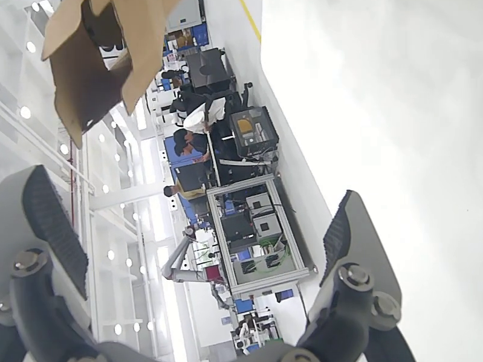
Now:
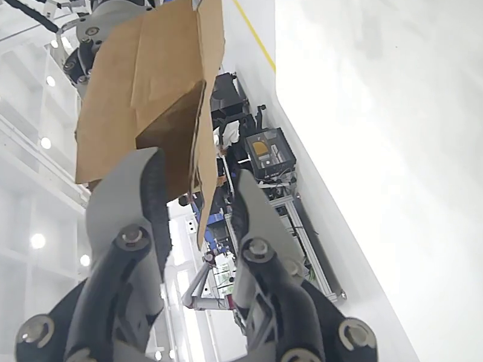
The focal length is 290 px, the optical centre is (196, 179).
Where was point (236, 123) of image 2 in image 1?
[222, 100]
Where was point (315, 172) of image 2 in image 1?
[297, 151]
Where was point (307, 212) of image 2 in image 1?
[286, 191]
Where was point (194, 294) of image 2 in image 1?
[174, 266]
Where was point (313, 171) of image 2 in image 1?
[296, 150]
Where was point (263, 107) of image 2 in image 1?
[250, 85]
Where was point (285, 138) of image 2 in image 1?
[270, 117]
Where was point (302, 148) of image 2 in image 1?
[286, 127]
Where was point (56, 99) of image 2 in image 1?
[36, 66]
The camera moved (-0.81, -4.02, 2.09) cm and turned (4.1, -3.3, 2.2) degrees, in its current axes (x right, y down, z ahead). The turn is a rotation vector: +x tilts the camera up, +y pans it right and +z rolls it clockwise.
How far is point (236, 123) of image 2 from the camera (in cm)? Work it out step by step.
Same point in image 1: (222, 100)
Lens distortion: small
Corrected for the turn = (222, 100) rotated by (-4.1, 3.3, -2.2) degrees = (236, 120)
Parallax in y = 120 - 123 = -3 px, too small to triangulate
Depth by eye ≈ 365.6 cm
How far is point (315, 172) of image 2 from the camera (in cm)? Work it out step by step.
Same point in image 1: (297, 151)
Lens distortion: small
Corrected for the turn = (297, 151) rotated by (-4.1, 3.3, -2.2) degrees = (315, 167)
Parallax in y = 167 - 172 = -5 px, too small to triangulate
Depth by eye ≈ 252.3 cm
